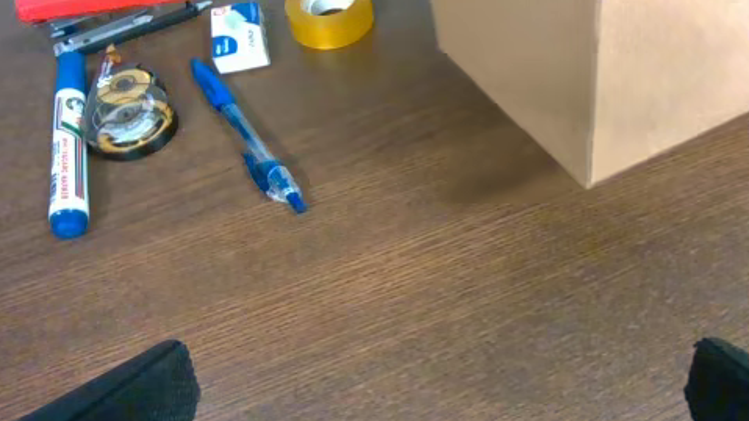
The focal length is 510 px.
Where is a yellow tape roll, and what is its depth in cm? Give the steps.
Pixel: (327, 5)
Edge pixels: (290, 22), (371, 2)
Apparent span = √((371 - 290)² + (22 - 2)²) = 83 px
Physical span ≈ 5.3 cm
Distance = focal length · physical span / apparent span = 510 · 5.3 / 83 = 32.6 cm
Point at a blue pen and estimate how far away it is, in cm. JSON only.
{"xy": [268, 171], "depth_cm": 25.6}
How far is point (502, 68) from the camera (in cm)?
26.3
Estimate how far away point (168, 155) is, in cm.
27.5
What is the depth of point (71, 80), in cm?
29.5
